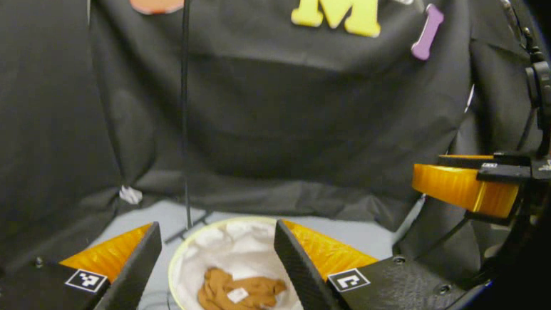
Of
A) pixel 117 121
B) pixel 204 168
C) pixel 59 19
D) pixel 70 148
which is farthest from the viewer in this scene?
pixel 204 168

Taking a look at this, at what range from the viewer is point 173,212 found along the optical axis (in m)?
1.181

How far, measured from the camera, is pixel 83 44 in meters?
0.518

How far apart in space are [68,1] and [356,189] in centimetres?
162.6

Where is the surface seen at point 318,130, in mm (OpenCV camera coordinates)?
(187, -115, 954)

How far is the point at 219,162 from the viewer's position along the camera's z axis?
1057 mm

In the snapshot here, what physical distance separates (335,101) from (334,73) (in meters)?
0.152

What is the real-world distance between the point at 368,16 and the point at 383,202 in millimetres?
1033

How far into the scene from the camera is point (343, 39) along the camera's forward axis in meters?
0.687

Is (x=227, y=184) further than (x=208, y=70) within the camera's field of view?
Yes

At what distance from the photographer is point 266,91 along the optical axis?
2.653ft

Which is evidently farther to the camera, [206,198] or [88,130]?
[206,198]

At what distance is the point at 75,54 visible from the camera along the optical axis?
0.505m

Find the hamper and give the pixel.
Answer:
(187, 266)

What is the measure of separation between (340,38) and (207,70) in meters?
0.496

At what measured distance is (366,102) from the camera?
0.879 m

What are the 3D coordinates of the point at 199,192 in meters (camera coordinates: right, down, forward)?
(-0.406, 0.243, 1.186)

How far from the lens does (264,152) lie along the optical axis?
1020mm
